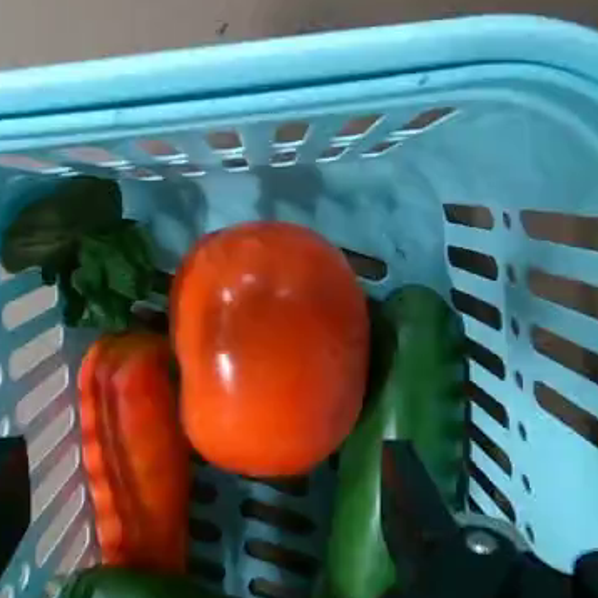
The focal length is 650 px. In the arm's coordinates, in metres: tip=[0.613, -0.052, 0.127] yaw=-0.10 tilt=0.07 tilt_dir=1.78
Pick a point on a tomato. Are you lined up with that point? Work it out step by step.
Tomato: pixel (266, 313)
Going straight down, the gripper lands at: (219, 394)
Error right in the image ≈ 0.015 m
Error up in the image ≈ 0.025 m
Image right, in the arm's axes = (cos(yaw), sin(yaw)) = (cos(-0.10), sin(-0.10)) = (0.995, -0.100)
Image up, in the arm's axes = (-sin(yaw), cos(yaw)) = (0.100, 0.995)
Move = error right × image right + error up × image up = 0.015 × (0.995, -0.100) + 0.025 × (0.100, 0.995) = (0.017, 0.023) m
Target = tip + move = (0.613, -0.052) + (0.017, 0.023) = (0.630, -0.029) m
Distance to move = √(0.017² + 0.023²) = 0.029 m
Lined up (within 0.02 m)? 0.029 ≥ 0.02, so no
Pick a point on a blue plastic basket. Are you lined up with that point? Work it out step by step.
Blue plastic basket: pixel (518, 162)
Going straight down, the gripper lands at: (219, 394)
Error right in the image ≈ 0.083 m
Error up in the image ≈ 0.069 m
Image right, in the arm's axes = (cos(yaw), sin(yaw)) = (cos(-0.10), sin(-0.10)) = (0.995, -0.100)
Image up, in the arm's axes = (-sin(yaw), cos(yaw)) = (0.100, 0.995)
Move = error right × image right + error up × image up = 0.083 × (0.995, -0.100) + 0.069 × (0.100, 0.995) = (0.089, 0.060) m
Target = tip + move = (0.613, -0.052) + (0.089, 0.060) = (0.702, 0.008) m
Distance to move = √(0.089² + 0.060²) = 0.107 m
Lined up (within 0.02 m)? 0.107 ≥ 0.02, so no
